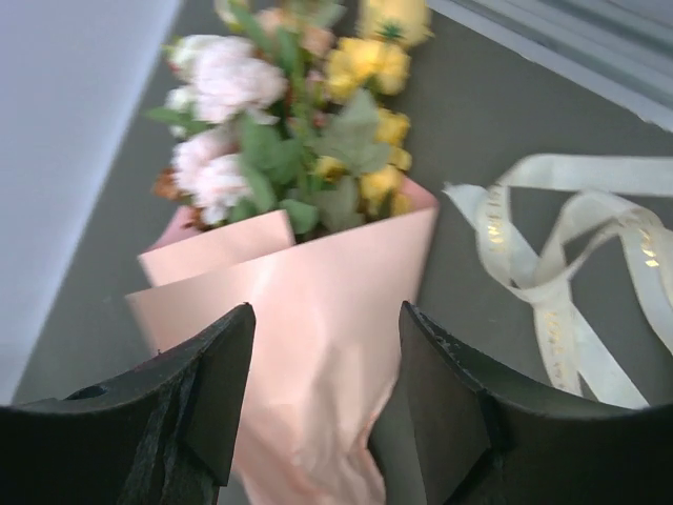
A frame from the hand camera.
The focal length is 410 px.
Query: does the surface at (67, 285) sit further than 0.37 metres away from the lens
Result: yes
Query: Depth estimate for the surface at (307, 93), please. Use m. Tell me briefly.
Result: About 0.372 metres.
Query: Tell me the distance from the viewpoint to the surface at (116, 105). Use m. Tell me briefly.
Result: Roughly 0.597 metres.
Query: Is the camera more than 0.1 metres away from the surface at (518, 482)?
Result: no
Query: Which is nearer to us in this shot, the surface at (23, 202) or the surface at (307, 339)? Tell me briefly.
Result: the surface at (307, 339)
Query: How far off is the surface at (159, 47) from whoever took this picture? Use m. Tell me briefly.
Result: Depth: 0.572 metres.
